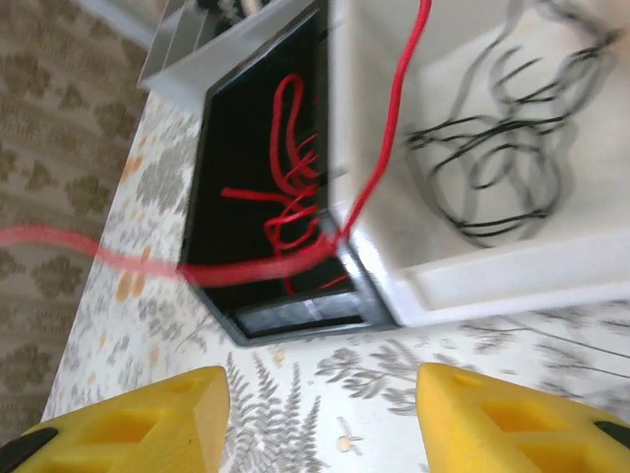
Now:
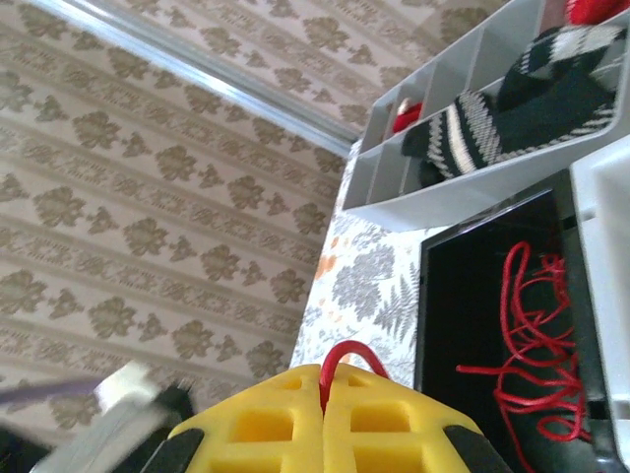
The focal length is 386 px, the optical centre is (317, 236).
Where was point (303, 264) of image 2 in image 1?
[108, 172]
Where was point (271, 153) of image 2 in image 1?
[61, 32]
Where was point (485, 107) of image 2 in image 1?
out of view
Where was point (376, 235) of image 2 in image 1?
[184, 126]
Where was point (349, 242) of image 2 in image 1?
[157, 139]
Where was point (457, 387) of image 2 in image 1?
[232, 227]
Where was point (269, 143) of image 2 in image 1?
[58, 19]
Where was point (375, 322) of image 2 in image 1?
[176, 211]
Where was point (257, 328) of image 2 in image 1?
[47, 242]
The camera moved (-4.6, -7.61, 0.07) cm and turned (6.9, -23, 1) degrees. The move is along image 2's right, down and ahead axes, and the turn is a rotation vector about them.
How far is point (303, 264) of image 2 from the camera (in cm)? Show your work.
Match in image 1: (108, 172)
Lens distortion: small
Without the rotation = (108, 172) rotated by (-6.9, 23, -1) degrees = (281, 226)
Disparity in y = 226 - 264 = -38 px
Pixels from centre = 226 - 236 = -10 px
Depth = (focal length * move down - pixels from centre * move ahead) / disparity = (386 * (-7.61) - (-10) * 0.07) / (-38) = (-2937.46 - (-0.7)) / (-38) = -2936.76 / (-38) = 77.3 cm
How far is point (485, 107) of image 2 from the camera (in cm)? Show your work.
Match in image 1: out of view, so can't triangulate
Estimated depth: about 28.7 cm
